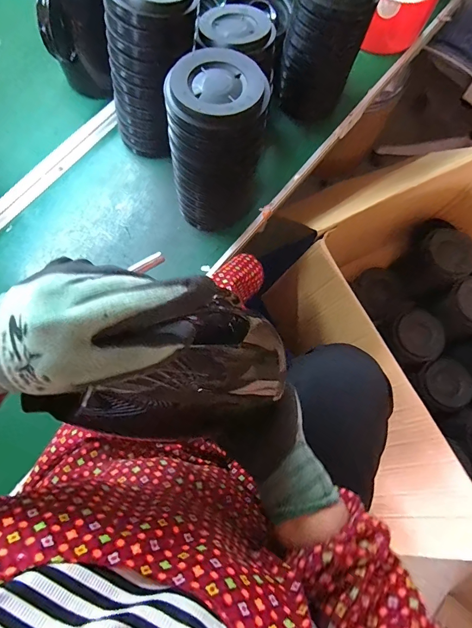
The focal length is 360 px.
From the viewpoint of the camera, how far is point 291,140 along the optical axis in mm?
684

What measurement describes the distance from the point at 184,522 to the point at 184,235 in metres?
0.448

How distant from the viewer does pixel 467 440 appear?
0.803 m

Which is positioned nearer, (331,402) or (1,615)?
(1,615)

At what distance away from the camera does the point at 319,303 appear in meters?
0.703

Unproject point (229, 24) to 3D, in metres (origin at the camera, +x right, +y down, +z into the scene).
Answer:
(-0.010, -0.448, 0.527)

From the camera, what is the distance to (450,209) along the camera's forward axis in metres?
0.925

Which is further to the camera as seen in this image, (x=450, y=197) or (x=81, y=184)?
(x=450, y=197)

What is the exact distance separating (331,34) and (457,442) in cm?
84.6

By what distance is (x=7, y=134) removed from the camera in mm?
655

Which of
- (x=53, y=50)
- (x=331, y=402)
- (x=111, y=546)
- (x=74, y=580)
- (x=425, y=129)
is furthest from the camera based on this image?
(x=425, y=129)

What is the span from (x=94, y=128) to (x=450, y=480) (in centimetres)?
86.2

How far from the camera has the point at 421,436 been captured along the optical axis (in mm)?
597

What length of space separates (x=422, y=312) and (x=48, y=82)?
37.95 inches

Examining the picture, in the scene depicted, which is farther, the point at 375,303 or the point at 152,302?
the point at 375,303

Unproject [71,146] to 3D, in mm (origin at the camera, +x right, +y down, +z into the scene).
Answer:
(-305, -312, 636)

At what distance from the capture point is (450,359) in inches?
33.62

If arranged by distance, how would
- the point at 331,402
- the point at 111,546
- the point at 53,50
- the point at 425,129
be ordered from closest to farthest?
the point at 111,546 < the point at 331,402 < the point at 53,50 < the point at 425,129

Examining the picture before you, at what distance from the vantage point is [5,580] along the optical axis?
0.681ft

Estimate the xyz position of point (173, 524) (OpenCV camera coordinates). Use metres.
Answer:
(-0.049, 0.164, 0.284)

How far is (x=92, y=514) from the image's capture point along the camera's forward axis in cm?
26.7

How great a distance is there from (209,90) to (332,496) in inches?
17.68

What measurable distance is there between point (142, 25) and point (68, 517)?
0.570 m
